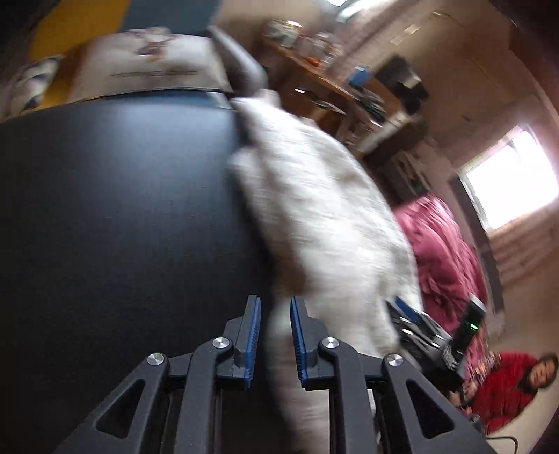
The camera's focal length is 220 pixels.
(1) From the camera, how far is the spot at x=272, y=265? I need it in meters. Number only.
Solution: 0.204
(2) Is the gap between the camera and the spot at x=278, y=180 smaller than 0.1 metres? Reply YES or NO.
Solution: NO.
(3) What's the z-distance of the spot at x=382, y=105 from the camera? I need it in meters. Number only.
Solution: 1.407
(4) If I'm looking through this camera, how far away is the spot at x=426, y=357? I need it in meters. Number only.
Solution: 0.184
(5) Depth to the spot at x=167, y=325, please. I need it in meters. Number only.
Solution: 0.133
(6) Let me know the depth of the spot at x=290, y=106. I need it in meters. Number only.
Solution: 0.936
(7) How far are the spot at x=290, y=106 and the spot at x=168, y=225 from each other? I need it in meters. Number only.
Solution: 1.038
